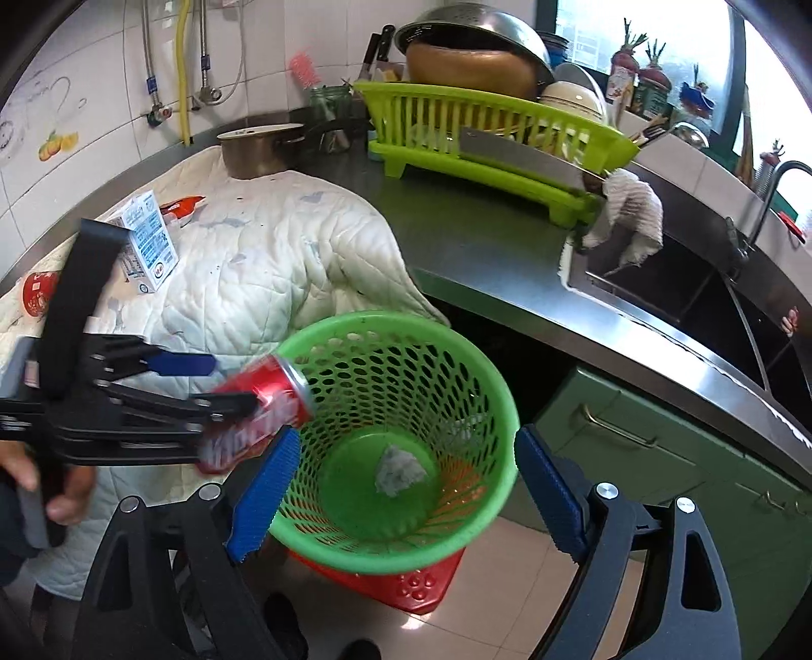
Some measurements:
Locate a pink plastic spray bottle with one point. not in frame
Find the quilted white cloth and give the pixel. (254, 264)
Give the pixel coordinates of a can. (264, 406)
Find a red stool and give the pixel. (406, 584)
Point to the crumpled grey paper wad. (398, 470)
